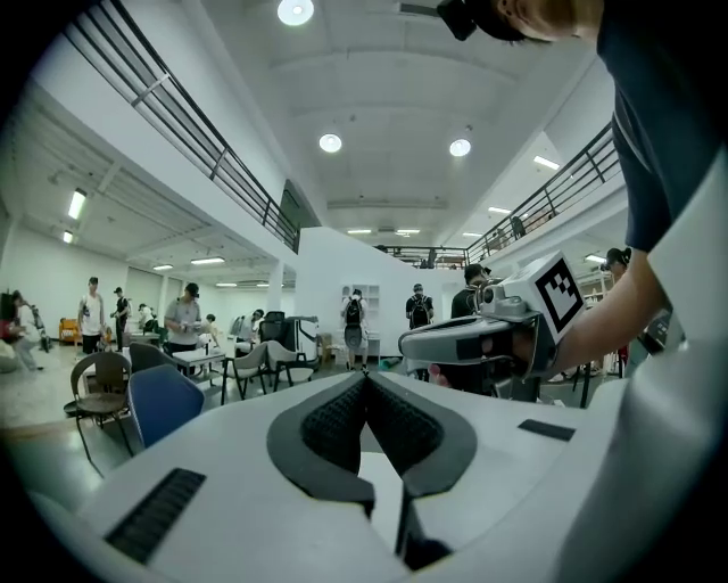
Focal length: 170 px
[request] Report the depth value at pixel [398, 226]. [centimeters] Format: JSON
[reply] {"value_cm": 931}
